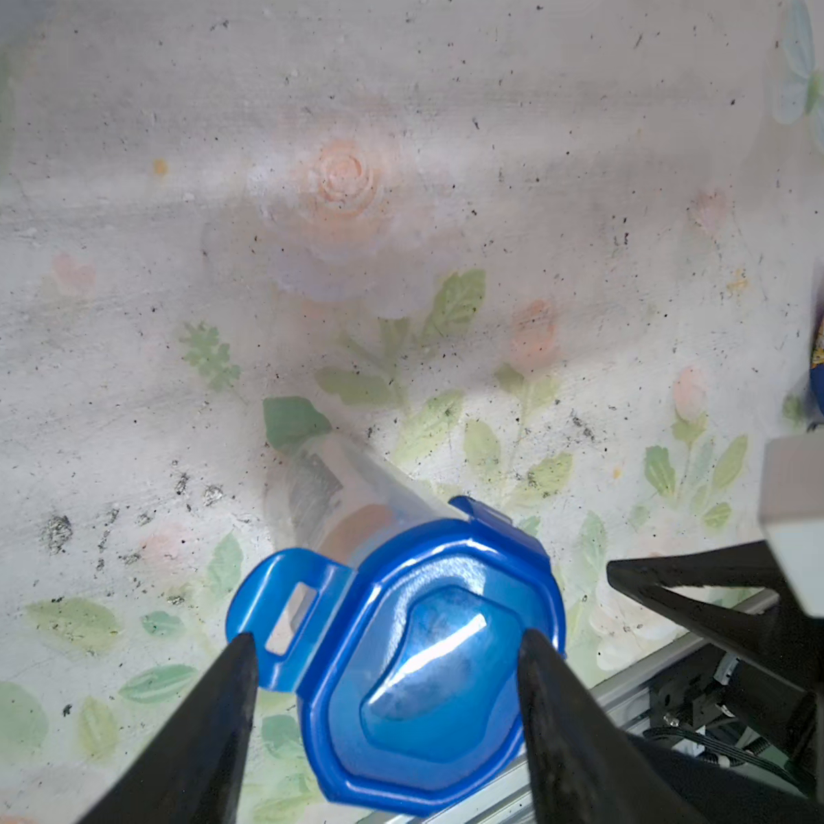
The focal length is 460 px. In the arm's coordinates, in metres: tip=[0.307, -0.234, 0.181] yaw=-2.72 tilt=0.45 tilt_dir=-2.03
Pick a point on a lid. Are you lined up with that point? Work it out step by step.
Lid: pixel (395, 662)
Where the gripper would land: (349, 571)
Offset right in the picture ≈ 0.012 m
Offset up in the picture ≈ -0.026 m
Picture right, in the arm's axes = (cos(yaw), sin(yaw)) = (cos(-2.72), sin(-2.72)) = (-0.912, -0.409)
Picture up, in the arm's axes = (-sin(yaw), cos(yaw)) = (0.409, -0.912)
Move = offset right × picture right + offset up × picture up = 0.012 × (-0.912, -0.409) + (-0.026) × (0.409, -0.912) = (-0.022, 0.019) m
Target = tip + move = (0.307, -0.234) + (-0.022, 0.019) = (0.285, -0.215) m
Length of the move = √((-0.022)² + 0.019²) = 0.029 m
Lined up (within 0.02 m)? 0.029 ≥ 0.02, so no
